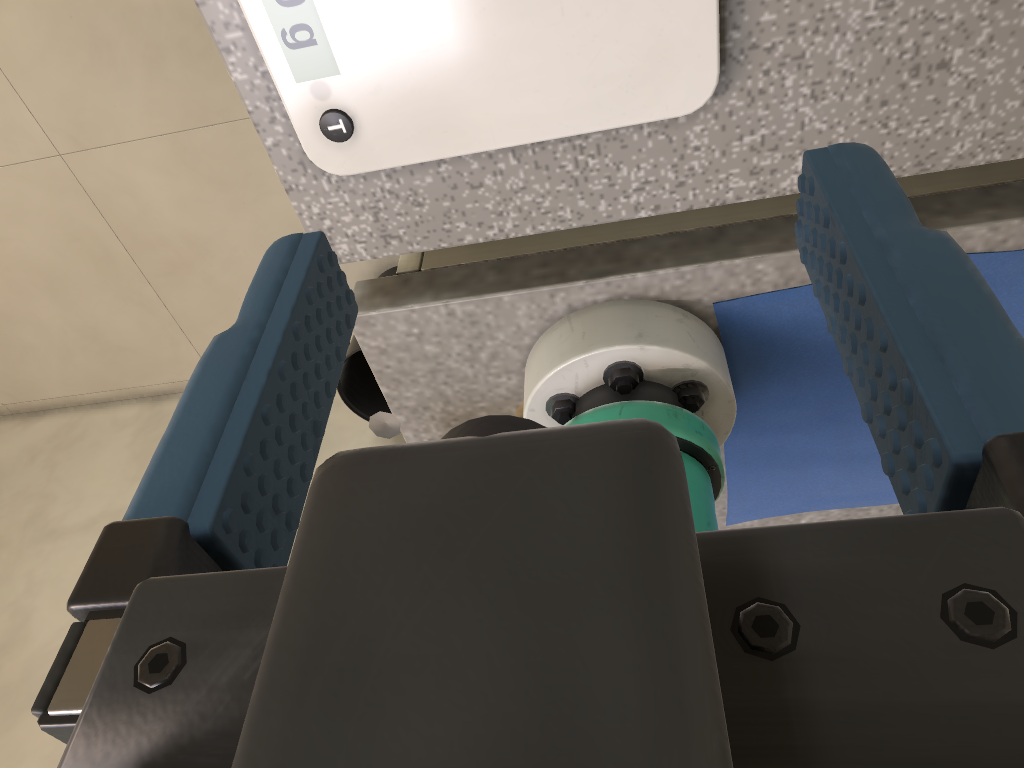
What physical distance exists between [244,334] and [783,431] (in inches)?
20.95

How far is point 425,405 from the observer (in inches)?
22.49

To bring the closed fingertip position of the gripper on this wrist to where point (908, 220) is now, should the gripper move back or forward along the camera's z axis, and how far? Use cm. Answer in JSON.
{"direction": "back", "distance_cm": 3.0}

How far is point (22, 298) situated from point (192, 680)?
6.341ft

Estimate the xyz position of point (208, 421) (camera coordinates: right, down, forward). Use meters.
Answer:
(-0.039, 0.005, 0.095)

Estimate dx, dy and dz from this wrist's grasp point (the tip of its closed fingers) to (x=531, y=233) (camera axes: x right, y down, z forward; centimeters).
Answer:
(0.4, -6.7, 33.1)

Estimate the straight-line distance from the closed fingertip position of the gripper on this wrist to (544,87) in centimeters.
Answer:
27.6

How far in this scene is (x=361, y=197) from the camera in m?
0.442

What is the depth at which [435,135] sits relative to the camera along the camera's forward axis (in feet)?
1.290

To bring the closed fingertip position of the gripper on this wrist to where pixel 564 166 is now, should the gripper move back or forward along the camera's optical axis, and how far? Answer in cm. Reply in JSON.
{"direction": "forward", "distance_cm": 29.8}

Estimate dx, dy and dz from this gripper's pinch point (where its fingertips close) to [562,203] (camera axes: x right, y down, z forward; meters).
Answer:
(0.022, -0.082, 0.315)

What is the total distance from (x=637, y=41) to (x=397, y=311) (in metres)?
0.233

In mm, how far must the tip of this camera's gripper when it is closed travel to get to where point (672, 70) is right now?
280

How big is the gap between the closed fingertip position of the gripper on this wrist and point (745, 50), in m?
0.306

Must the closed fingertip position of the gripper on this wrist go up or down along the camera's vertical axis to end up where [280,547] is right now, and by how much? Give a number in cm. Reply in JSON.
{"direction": "down", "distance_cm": 4.6}

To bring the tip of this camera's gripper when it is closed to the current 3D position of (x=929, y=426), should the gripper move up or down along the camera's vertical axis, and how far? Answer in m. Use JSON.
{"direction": "down", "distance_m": 0.029}

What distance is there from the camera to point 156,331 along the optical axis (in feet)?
5.632

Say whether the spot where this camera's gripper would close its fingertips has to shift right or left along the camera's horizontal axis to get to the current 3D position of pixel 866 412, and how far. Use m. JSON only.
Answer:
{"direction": "right", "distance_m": 0.037}

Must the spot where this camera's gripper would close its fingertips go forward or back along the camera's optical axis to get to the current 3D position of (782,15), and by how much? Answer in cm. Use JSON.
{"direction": "forward", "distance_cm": 23.6}

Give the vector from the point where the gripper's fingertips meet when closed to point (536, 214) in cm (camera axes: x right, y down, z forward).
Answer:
(0.7, -7.7, 32.1)
